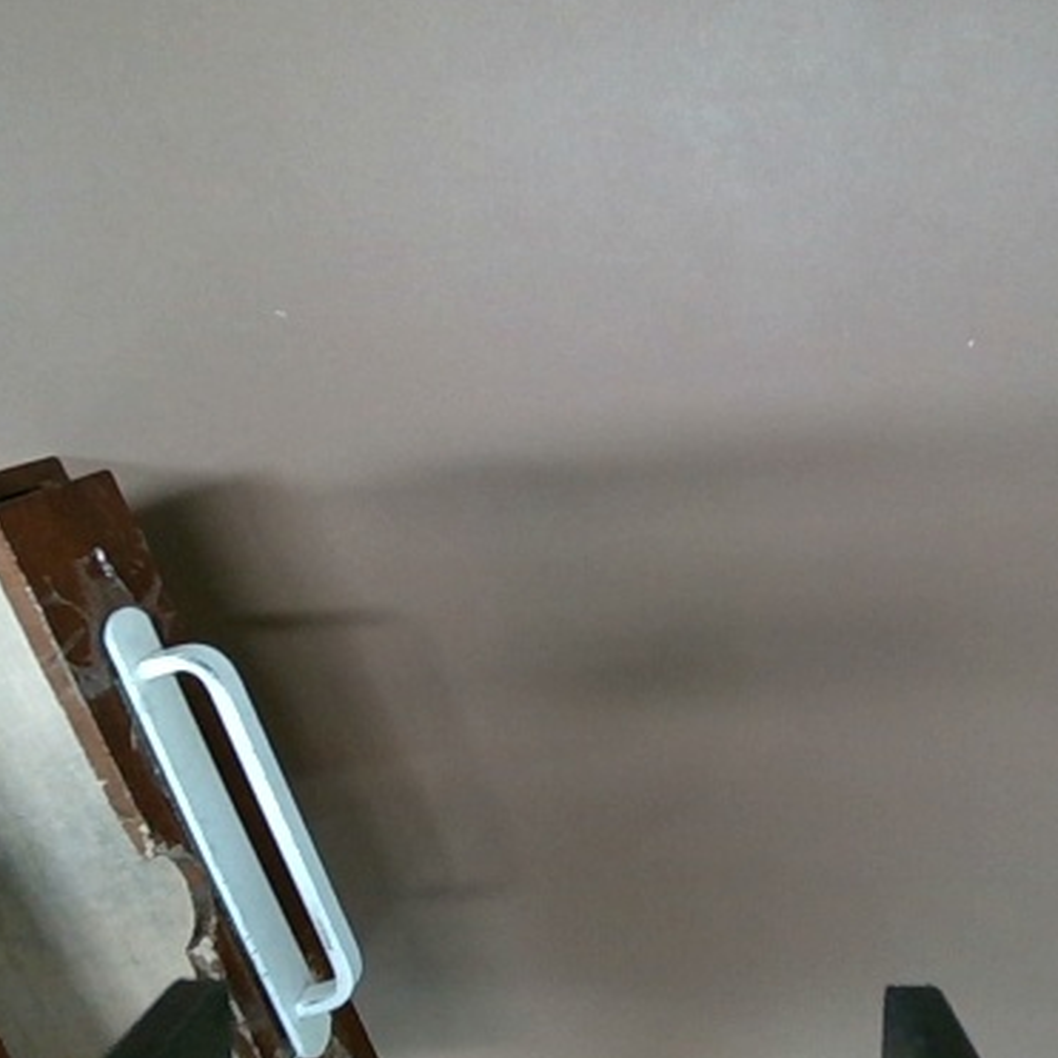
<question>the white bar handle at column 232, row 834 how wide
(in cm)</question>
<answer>4.2</answer>
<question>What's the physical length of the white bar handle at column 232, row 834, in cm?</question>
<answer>18.2</answer>
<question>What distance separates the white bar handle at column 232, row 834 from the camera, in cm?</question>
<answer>46.3</answer>
